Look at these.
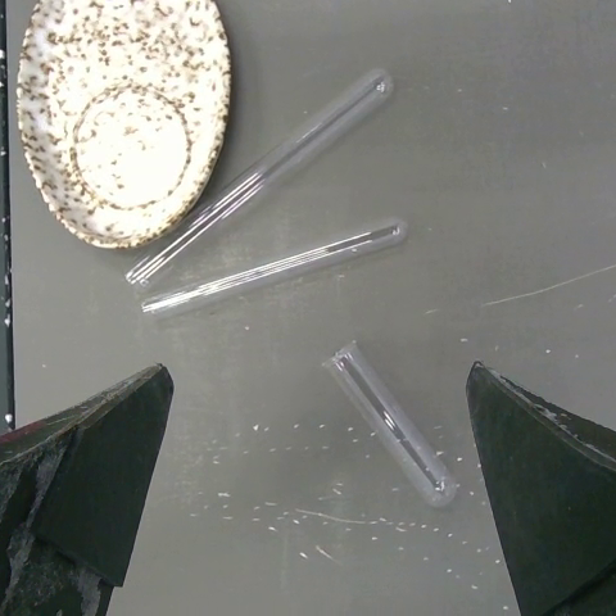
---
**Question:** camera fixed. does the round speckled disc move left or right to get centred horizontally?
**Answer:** Right

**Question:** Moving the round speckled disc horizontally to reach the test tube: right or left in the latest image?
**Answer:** Right

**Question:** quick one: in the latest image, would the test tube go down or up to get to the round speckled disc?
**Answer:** Up

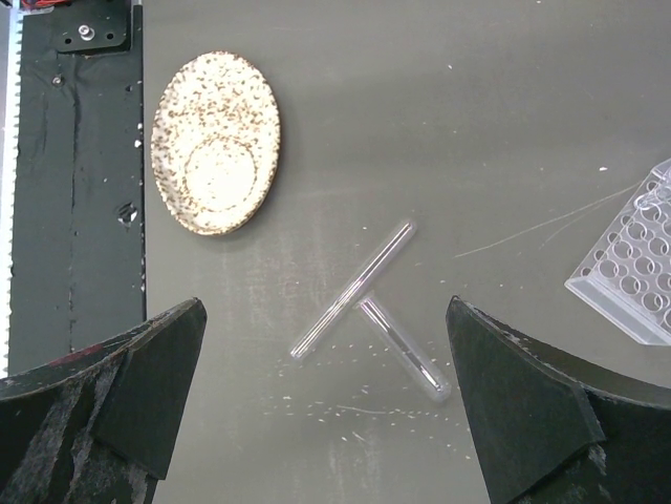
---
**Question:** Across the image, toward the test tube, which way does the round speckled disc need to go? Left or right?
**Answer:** Right

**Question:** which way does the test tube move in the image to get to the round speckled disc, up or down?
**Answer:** Up

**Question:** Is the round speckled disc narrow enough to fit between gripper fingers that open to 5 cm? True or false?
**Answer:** False

